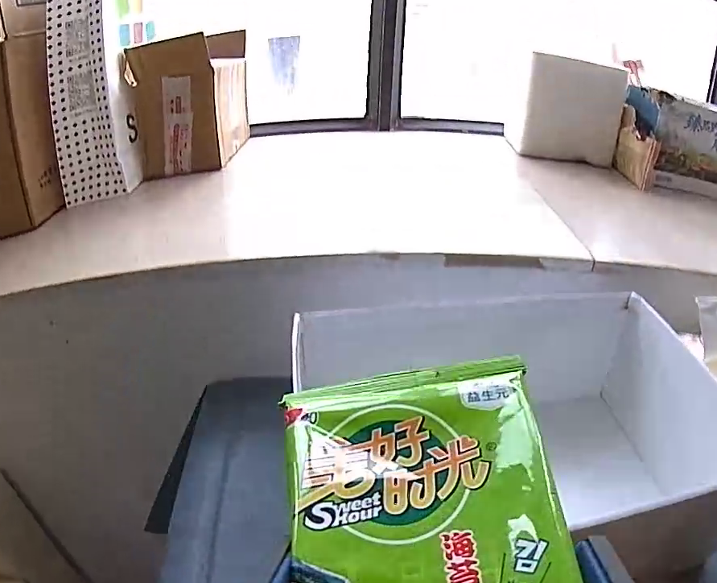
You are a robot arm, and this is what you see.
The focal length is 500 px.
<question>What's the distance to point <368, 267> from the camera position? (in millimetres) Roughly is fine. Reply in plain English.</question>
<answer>Approximately 433 millimetres.</answer>
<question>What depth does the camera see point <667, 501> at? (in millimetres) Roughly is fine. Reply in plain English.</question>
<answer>That's 202 millimetres.</answer>
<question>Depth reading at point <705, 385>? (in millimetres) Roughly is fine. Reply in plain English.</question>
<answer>292 millimetres from the camera.</answer>
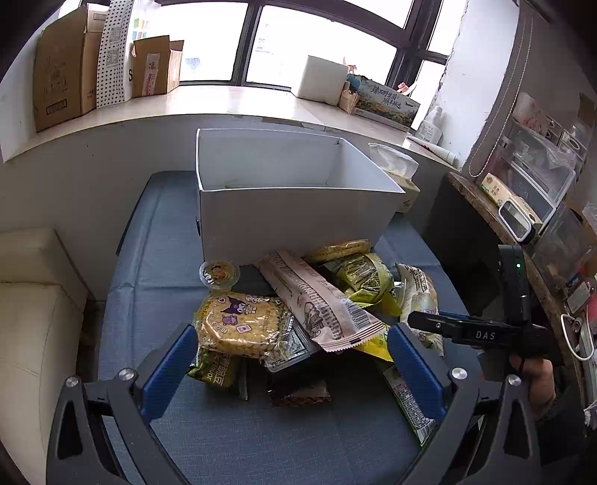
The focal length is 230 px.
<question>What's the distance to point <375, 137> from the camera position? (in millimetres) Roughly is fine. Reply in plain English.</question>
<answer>Approximately 497 millimetres.</answer>
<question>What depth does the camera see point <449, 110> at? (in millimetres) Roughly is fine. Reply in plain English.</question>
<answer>That's 589 millimetres.</answer>
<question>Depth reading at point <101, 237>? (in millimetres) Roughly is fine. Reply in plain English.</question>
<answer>480 millimetres from the camera.</answer>
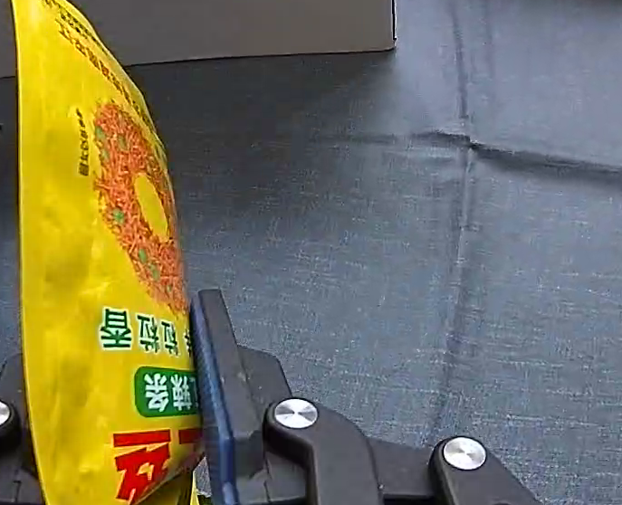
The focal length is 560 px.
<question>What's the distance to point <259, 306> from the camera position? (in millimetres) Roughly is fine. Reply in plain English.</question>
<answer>Approximately 189 millimetres.</answer>
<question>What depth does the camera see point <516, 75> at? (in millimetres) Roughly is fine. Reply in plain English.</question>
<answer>That's 230 millimetres.</answer>
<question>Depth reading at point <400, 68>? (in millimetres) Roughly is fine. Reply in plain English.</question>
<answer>240 millimetres from the camera.</answer>
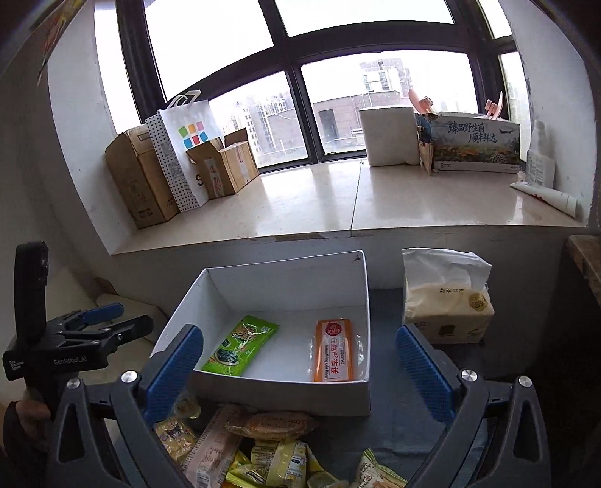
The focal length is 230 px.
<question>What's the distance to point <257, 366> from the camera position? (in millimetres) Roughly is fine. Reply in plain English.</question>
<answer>Approximately 334 millimetres.</answer>
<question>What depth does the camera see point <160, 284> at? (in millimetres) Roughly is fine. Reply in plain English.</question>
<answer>That's 671 millimetres.</answer>
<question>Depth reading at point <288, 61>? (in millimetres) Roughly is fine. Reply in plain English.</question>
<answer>674 millimetres from the camera.</answer>
